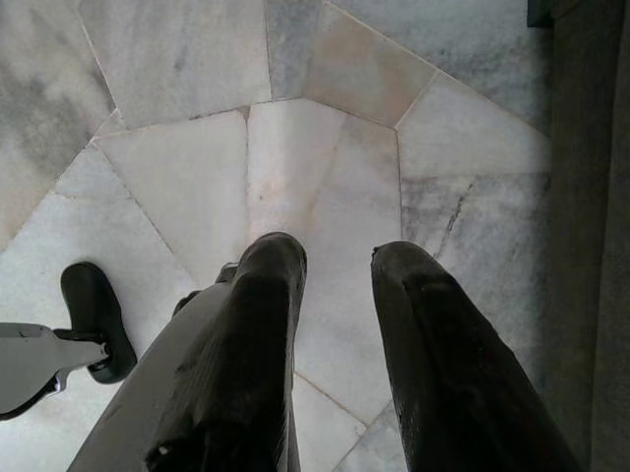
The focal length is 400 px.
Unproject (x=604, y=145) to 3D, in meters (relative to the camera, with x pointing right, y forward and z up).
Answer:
(0.334, 0.450, 0.099)

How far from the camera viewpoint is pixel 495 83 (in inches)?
25.44

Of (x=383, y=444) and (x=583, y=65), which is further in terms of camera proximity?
(x=383, y=444)

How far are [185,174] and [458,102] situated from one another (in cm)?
45.5

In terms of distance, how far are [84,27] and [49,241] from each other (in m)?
0.337

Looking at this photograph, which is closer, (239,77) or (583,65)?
(583,65)

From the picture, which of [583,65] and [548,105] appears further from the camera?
[548,105]

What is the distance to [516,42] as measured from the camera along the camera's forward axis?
645mm

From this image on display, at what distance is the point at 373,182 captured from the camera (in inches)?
25.46

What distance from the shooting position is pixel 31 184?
0.622 meters

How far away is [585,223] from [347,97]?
379 millimetres

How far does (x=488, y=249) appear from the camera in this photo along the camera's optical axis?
664 mm

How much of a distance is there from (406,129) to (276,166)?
8.62 inches

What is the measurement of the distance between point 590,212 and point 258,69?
0.506 metres

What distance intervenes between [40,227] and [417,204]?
0.603 meters

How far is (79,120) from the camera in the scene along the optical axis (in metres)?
0.619

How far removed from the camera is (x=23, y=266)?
629 millimetres

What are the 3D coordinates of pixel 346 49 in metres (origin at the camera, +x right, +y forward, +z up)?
(0.056, 0.632, 0.290)

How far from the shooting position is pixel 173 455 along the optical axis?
0.082m

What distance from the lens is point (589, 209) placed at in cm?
48.4

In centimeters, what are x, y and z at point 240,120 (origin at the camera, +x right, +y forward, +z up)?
(-11.3, 63.0, 17.6)
